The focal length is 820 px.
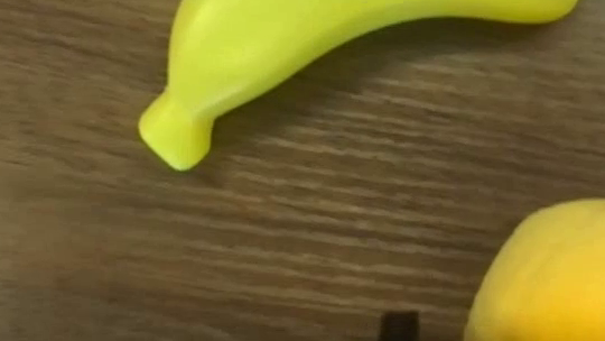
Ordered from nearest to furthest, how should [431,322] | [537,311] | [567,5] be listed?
[537,311] → [567,5] → [431,322]

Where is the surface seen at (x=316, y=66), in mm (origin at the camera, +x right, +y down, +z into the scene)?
(4, -25, 207)

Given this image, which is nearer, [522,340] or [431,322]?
[522,340]

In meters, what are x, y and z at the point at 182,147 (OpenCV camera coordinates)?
(-0.027, -0.005, 0.199)

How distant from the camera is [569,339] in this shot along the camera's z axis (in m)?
0.143

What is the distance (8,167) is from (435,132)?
10.9 centimetres

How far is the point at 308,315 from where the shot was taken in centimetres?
21.1

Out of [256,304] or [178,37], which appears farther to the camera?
[256,304]

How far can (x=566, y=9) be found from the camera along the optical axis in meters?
0.184

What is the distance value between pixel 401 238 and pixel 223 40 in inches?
2.46

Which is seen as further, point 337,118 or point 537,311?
point 337,118

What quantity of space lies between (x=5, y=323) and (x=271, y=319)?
0.232 feet

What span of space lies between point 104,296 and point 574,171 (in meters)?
0.124

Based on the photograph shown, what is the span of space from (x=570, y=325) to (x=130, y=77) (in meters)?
0.128

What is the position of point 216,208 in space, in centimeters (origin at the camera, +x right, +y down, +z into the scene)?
(-2.1, 1.0, 21.5)

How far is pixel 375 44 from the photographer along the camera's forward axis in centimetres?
20.4

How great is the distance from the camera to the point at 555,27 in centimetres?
19.4

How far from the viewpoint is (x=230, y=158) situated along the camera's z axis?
214 millimetres

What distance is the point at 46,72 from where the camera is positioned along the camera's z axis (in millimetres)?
224

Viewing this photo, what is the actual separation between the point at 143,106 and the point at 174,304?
50mm

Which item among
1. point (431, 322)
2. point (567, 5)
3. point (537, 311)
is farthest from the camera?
point (431, 322)

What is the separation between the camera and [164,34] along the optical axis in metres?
0.216

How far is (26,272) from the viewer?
22.8 cm
